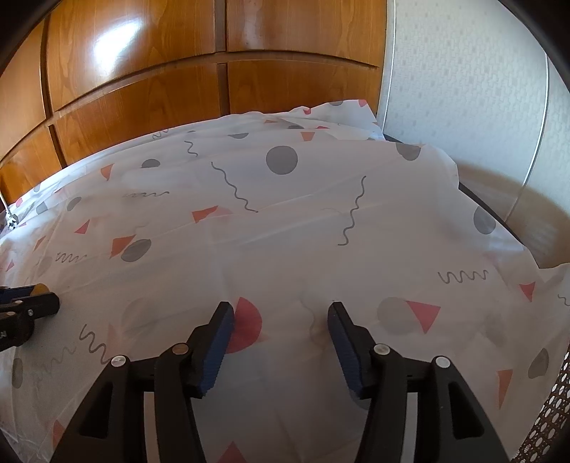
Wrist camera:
Input: Tell me how far into the scene the spot at pixel [250, 380] sits, measured from the camera. (Unit: centimetres) Roughly is fine. Digits only.
Output: 9
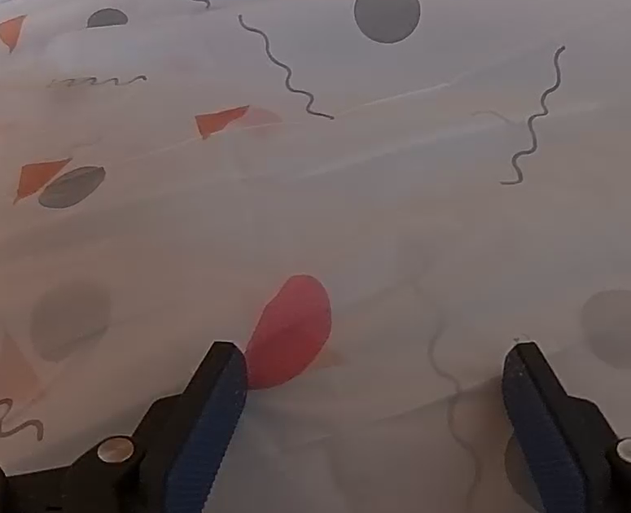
Input: Tell me how far into the scene the spot at pixel [153, 59] sits, measured from the camera. (Unit: centimetres) Roughly is fine. Digits only.
Output: 25
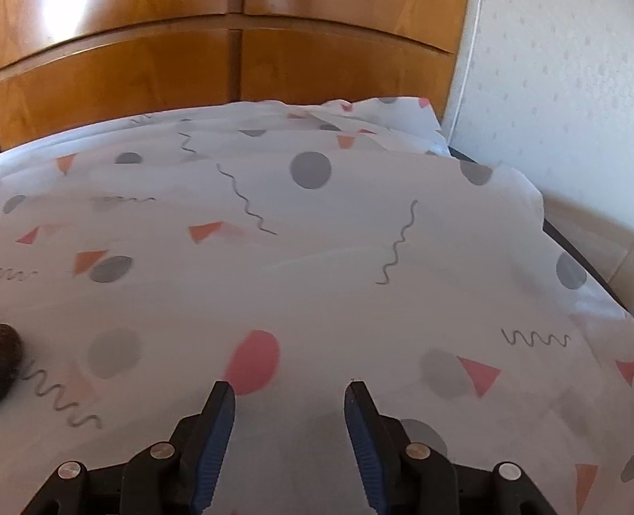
Input: Tell me how far into the scene the spot at pixel [292, 402] sits, measured from the camera. (Unit: centimetres) Roughly is fine. Digits only.
Output: 12
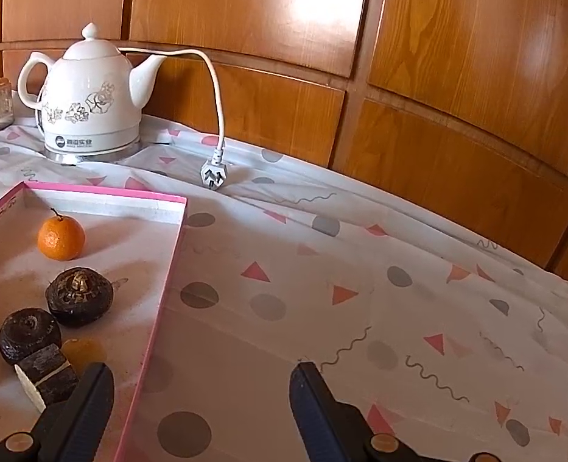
Input: Tell me how far into the scene the spot at pixel [317, 3] sits, measured from the camera. (Unit: centimetres) Roughly is fine. Digits only.
Output: 44
